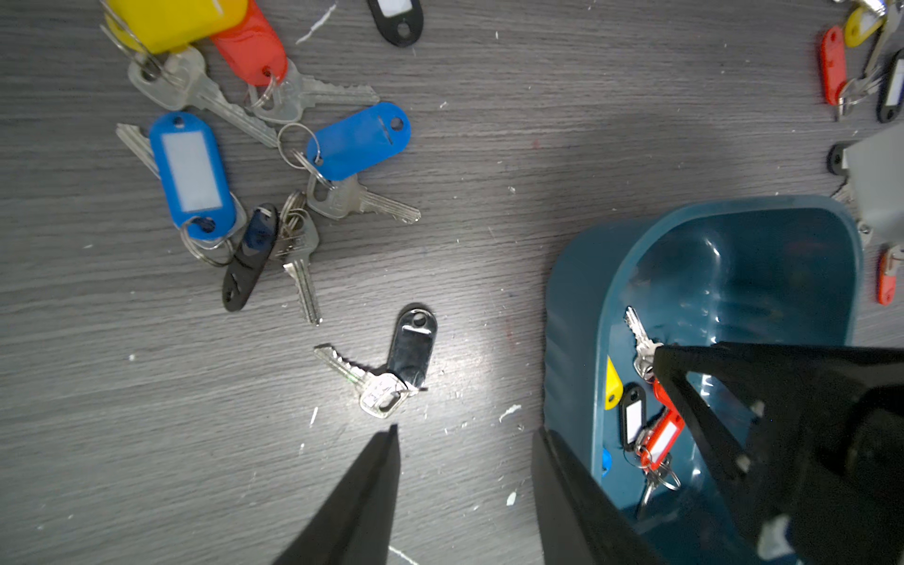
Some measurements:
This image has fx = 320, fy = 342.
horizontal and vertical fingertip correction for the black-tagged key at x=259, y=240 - 0.083 m to the left, 0.040 m up.
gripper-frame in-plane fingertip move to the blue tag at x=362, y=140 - 0.044 m to the left, 0.074 m up.
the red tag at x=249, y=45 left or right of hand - Left.
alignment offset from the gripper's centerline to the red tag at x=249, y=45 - 0.084 m to the left, 0.107 m up.
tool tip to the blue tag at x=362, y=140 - 0.127 m.
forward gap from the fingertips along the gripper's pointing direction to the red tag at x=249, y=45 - 0.090 m.
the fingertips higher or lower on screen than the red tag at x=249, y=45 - Lower.
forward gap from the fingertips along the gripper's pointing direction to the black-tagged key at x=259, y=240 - 0.061 m.
